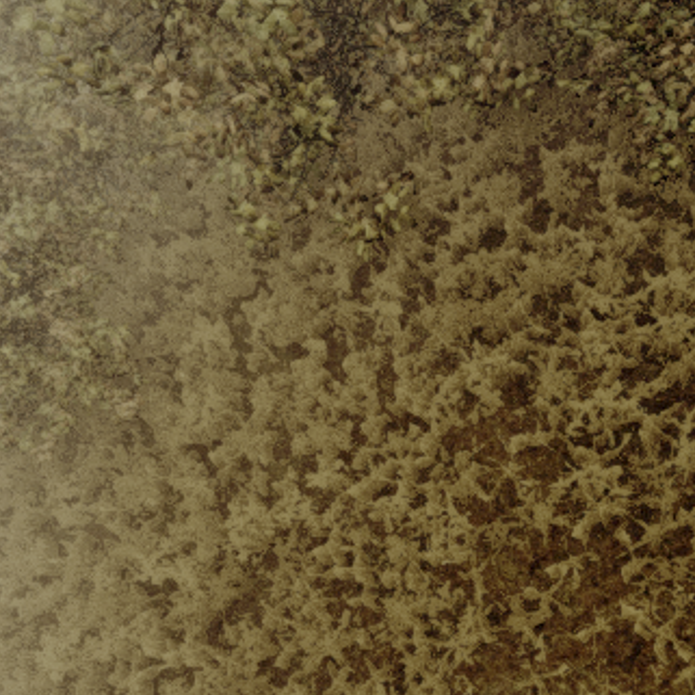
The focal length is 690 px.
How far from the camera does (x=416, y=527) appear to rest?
688 centimetres

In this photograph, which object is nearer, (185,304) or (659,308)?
(659,308)

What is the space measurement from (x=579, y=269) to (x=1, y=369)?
21.0 feet

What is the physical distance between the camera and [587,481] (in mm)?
6030

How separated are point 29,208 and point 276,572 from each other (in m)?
4.50

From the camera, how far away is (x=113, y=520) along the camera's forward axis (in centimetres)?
882

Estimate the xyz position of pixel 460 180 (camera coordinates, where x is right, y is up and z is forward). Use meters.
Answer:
(1.31, 1.89, 8.40)

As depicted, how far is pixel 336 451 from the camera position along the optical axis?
7.58m

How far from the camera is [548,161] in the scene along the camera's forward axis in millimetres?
7867

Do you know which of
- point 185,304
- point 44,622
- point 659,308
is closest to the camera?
point 659,308

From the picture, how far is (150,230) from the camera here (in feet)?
34.2

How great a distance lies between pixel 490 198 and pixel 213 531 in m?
4.78

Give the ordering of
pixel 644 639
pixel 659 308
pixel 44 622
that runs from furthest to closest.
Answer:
pixel 44 622 > pixel 659 308 > pixel 644 639

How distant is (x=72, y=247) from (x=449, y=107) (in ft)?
16.9

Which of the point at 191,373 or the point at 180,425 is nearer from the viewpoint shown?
the point at 180,425

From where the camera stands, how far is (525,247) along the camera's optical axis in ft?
25.7

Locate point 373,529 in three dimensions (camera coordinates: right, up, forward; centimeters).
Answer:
(27, -196, 717)

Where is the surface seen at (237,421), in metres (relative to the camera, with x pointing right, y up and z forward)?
(-1.30, -0.90, 8.06)

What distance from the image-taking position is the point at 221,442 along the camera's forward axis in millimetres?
8574

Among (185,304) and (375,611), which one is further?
(185,304)

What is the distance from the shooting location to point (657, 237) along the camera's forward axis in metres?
7.21

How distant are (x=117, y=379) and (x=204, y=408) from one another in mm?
1961

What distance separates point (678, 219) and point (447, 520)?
3.82 metres
